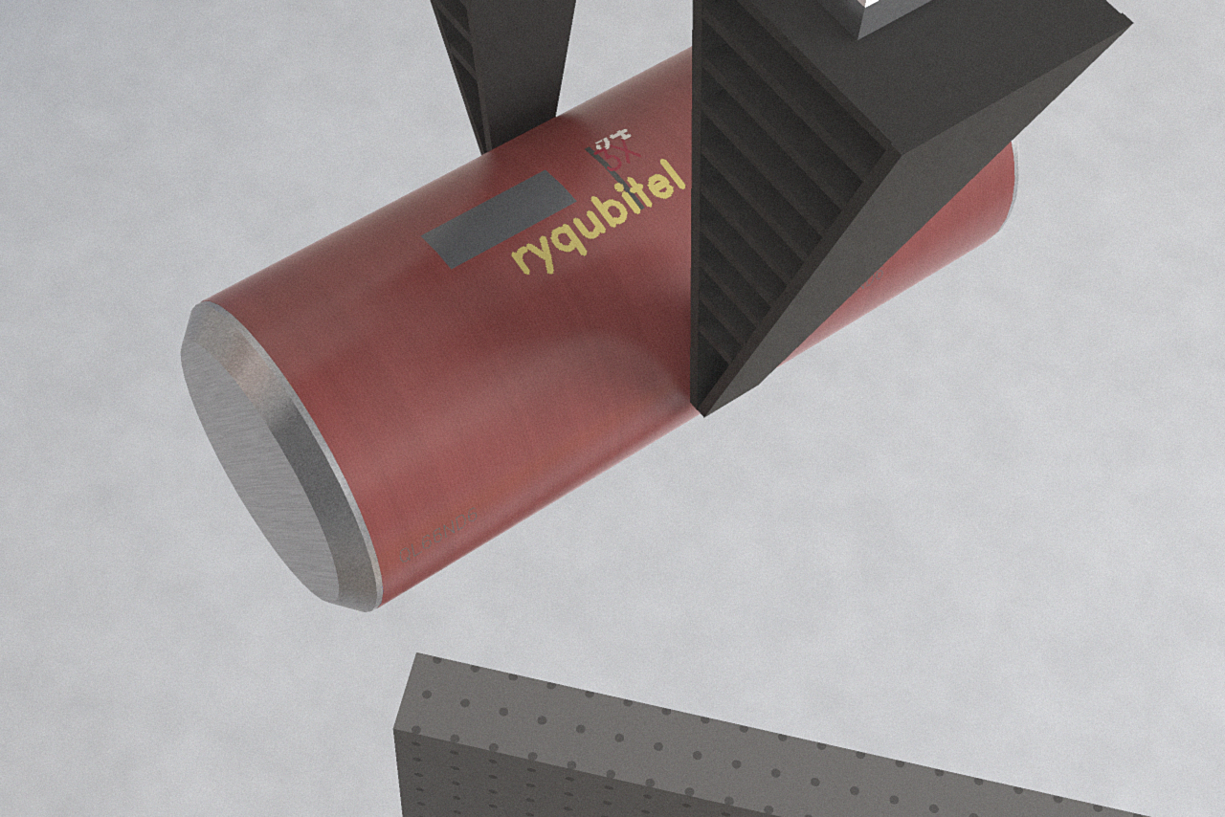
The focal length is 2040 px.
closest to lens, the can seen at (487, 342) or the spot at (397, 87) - the can seen at (487, 342)
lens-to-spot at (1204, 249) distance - 202.2 cm
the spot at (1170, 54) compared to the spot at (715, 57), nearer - the spot at (715, 57)
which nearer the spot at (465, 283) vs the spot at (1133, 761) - the spot at (465, 283)
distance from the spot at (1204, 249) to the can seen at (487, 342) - 183.7 cm
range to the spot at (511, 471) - 29.9 cm
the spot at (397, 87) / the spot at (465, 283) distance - 183.0 cm
